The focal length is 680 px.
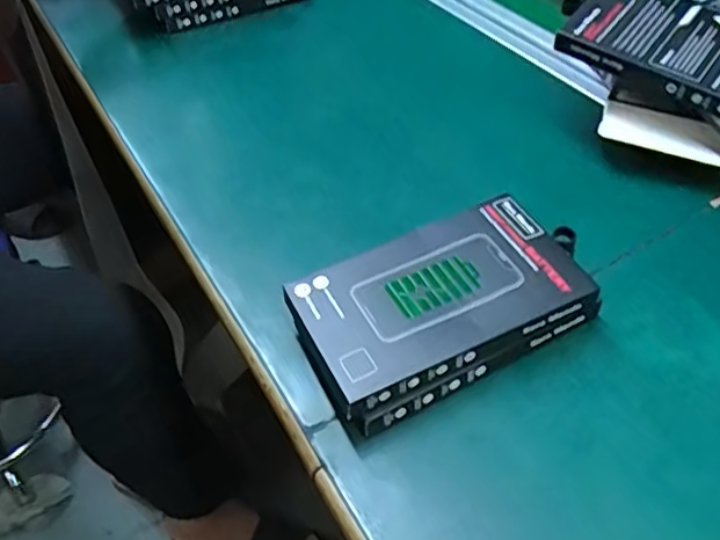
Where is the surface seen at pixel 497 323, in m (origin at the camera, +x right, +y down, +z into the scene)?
(0.062, 0.024, 0.308)

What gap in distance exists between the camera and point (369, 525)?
0.916ft

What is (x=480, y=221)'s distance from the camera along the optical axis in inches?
13.73

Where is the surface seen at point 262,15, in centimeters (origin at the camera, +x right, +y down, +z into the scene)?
(-8.4, -22.0, 58.6)

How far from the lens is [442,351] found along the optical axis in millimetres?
300

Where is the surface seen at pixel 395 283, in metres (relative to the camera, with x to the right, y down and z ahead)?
(0.017, 0.006, 0.326)

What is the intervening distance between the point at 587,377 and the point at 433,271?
0.282ft

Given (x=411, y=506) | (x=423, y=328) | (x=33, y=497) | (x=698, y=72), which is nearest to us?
(x=411, y=506)

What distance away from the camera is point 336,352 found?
0.303m

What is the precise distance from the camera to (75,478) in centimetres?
101.4

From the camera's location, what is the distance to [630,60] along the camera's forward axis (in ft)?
1.268

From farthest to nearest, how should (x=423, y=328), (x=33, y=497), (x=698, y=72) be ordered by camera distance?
(x=33, y=497) > (x=698, y=72) > (x=423, y=328)

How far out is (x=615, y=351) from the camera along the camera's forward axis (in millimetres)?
327

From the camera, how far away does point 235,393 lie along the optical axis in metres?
1.091

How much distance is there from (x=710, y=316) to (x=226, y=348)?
0.837 m

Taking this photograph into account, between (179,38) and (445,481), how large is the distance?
446 mm

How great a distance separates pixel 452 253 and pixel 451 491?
0.373 ft

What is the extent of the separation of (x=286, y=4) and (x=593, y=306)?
402 mm

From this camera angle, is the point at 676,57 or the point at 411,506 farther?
the point at 676,57

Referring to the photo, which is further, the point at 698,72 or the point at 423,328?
the point at 698,72

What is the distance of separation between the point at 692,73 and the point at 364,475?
27.7 centimetres

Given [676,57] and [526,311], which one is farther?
[676,57]

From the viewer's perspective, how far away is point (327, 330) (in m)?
0.312
